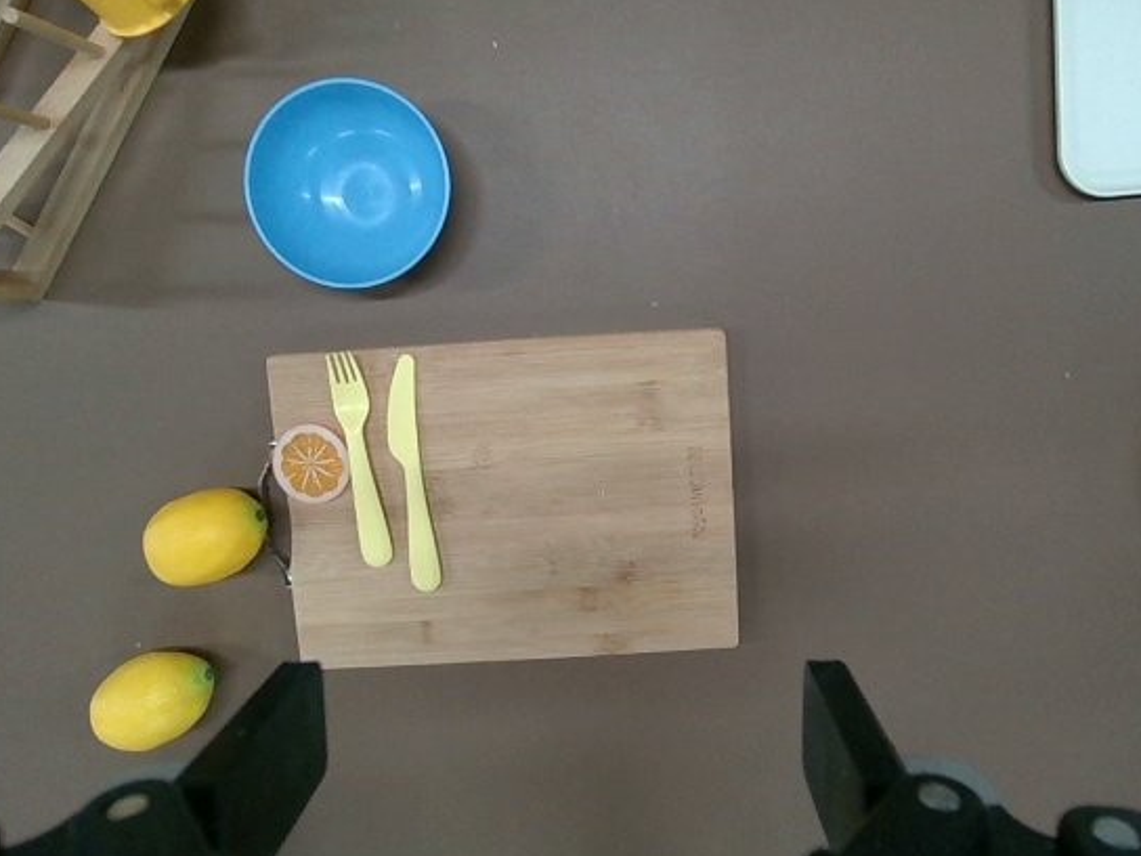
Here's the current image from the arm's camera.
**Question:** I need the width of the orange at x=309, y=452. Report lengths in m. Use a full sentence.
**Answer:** The orange at x=309, y=452 has a width of 0.053 m.

